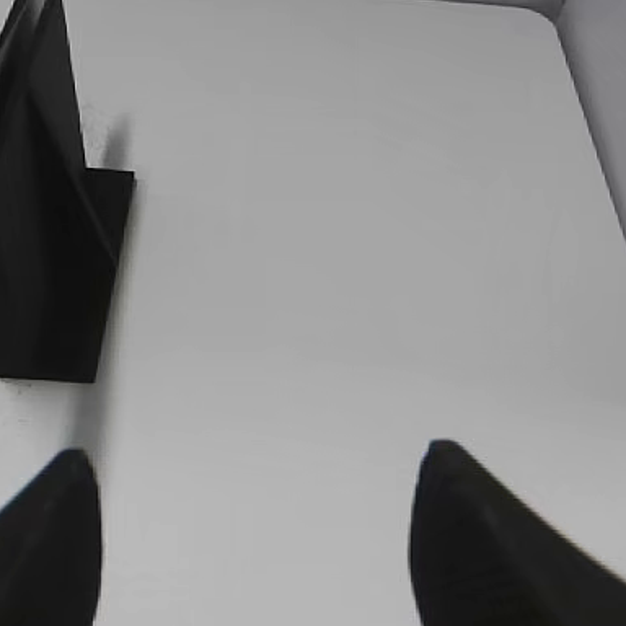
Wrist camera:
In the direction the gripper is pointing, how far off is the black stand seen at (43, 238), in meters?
Approximately 0.287 meters.
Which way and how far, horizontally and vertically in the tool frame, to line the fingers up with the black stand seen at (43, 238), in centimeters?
Move the gripper 10.3 centimeters to the left and 4.5 centimeters down.
